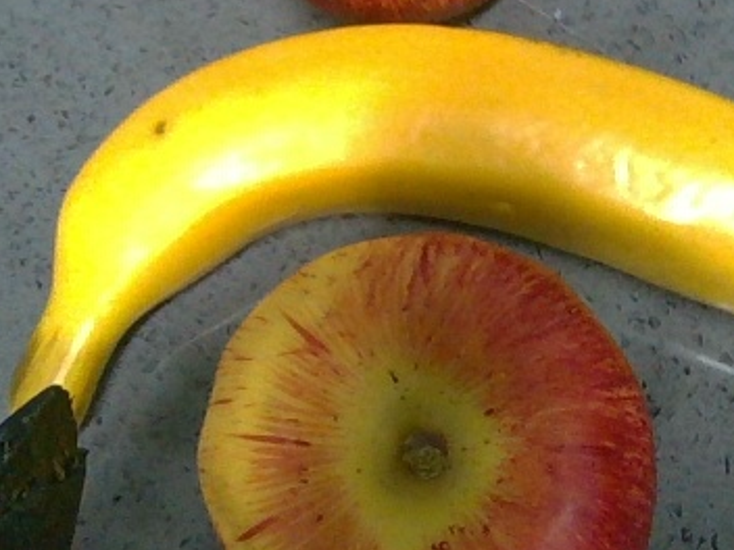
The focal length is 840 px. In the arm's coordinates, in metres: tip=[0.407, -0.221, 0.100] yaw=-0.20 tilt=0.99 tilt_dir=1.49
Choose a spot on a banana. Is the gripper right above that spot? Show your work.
Banana: pixel (597, 157)
Going straight down, the gripper lands at: (423, 406)
Error right in the picture ≈ 0.033 m
Error up in the picture ≈ 0.052 m
Picture right, in the arm's axes = (cos(yaw), sin(yaw)) = (cos(-0.20), sin(-0.20)) = (0.980, -0.199)
Picture up, in the arm's axes = (-sin(yaw), cos(yaw)) = (0.199, 0.980)
Move = error right × picture right + error up × picture up = 0.033 × (0.980, -0.199) + 0.052 × (0.199, 0.980) = (0.043, 0.044) m
Target = tip + move = (0.407, -0.221) + (0.043, 0.044) = (0.450, -0.177) m
Length of the move = √(0.043² + 0.044²) = 0.062 m
Lined up (within 0.02 m)? 0.062 ≥ 0.02, so no
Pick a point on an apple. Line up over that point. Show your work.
Apple: pixel (426, 453)
Going straight down, the gripper lands at: (423, 406)
Error right in the picture ≈ 0.000 m
Error up in the picture ≈ -0.006 m
Picture right, in the arm's axes = (cos(yaw), sin(yaw)) = (cos(-0.20), sin(-0.20)) = (0.980, -0.199)
Picture up, in the arm's axes = (-sin(yaw), cos(yaw)) = (0.199, 0.980)
Move = error right × picture right + error up × picture up = 0.000 × (0.980, -0.199) + (-0.006) × (0.199, 0.980) = (-0.001, -0.006) m
Target = tip + move = (0.407, -0.221) + (-0.001, -0.006) = (0.406, -0.227) m
Length of the move = √((-0.001)² + (-0.006)²) = 0.006 m
Lined up already (within 0.02 m)? 0.006 < 0.02, so yes
